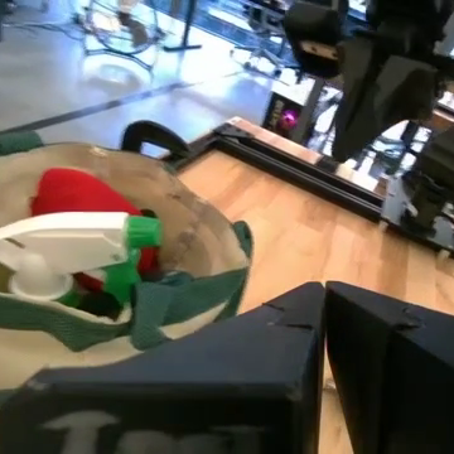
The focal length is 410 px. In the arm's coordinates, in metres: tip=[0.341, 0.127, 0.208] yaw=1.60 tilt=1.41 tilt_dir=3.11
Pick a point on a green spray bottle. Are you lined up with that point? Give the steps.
Green spray bottle: at (58, 246)
Where the gripper would land if lowered straight down: below the image
Offset right in the image ≈ -0.103 m
Offset up in the image ≈ 0.077 m
Image right, in the arm's axes = (cos(yaw), sin(yaw)) = (cos(1.60), sin(1.60)) = (-0.029, 1.000)
Image up, in the arm's axes = (-sin(yaw), cos(yaw)) = (-1.000, -0.029)
Move = offset right · image right + offset up · image up = -0.103 · (-0.029, 1.000) + 0.077 · (-1.000, -0.029) = (-0.074, -0.105) m
New position = tip + move = (0.341, 0.127) + (-0.074, -0.105) = (0.267, 0.022) m
Length of the move = √((-0.074)² + (-0.105)²) = 0.128 m
Lined up (within 0.02 m)? 0.128 ≥ 0.02, so no
